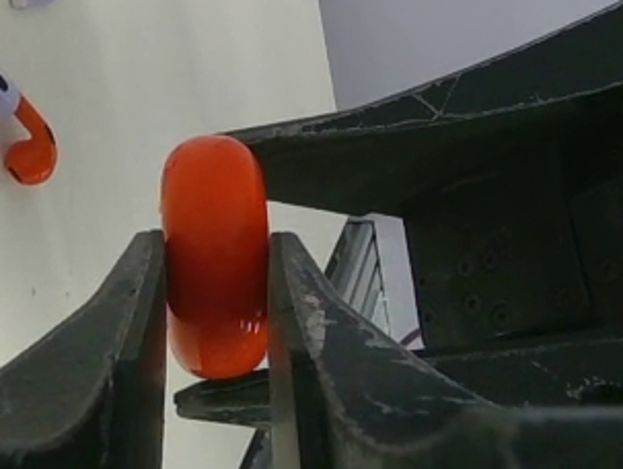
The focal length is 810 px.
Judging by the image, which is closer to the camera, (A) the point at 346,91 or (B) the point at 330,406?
(B) the point at 330,406

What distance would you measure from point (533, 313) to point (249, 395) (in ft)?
0.25

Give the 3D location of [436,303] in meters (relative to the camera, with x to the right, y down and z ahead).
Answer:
(0.032, 0.017, 0.218)

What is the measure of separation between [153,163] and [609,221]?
218 mm

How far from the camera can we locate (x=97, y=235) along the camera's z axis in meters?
0.30

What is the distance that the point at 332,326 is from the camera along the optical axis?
10.0 cm

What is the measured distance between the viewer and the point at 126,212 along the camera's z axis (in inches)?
12.75

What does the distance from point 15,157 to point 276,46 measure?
32.9cm

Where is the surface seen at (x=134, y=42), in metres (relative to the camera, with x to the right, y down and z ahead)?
(-0.077, -0.083, 0.337)

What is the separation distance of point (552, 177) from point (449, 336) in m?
0.05

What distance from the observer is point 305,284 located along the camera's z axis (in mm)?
115

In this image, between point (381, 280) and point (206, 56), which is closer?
point (206, 56)

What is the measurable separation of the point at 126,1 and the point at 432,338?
20.1cm

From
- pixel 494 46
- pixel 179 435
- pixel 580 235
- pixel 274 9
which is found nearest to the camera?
pixel 580 235

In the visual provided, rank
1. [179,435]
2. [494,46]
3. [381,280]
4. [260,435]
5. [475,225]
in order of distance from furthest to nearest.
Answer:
[381,280] → [494,46] → [260,435] → [179,435] → [475,225]

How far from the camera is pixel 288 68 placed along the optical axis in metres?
0.57

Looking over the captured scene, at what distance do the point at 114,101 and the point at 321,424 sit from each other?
27.1 centimetres

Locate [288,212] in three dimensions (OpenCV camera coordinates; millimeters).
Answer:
(-16, -16, 557)

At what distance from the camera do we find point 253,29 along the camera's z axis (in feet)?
1.65

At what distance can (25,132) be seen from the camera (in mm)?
255

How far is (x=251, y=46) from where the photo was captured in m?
0.49

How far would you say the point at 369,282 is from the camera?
2.569 feet

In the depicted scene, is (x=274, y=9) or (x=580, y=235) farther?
(x=274, y=9)
